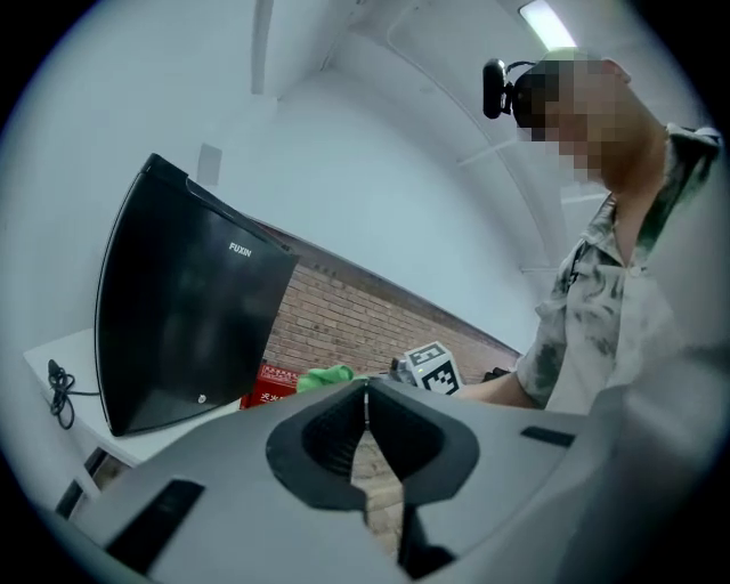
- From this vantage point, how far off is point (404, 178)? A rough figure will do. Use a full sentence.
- Relative to the camera, point (404, 178) sits at a depth of 132 cm.
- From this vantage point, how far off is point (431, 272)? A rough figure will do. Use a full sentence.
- Relative to the camera, point (431, 272) sits at a depth of 153 cm.
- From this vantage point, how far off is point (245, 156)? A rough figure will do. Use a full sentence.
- Relative to the camera, point (245, 156) sits at a depth of 79 cm.
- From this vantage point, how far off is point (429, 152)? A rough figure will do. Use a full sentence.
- Relative to the camera, point (429, 152) sits at a depth of 142 cm.
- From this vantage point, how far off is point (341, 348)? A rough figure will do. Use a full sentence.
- Relative to the camera, point (341, 348) sits at a depth of 131 cm.
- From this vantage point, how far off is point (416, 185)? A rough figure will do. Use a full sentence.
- Relative to the camera, point (416, 185) sits at a depth of 138 cm.
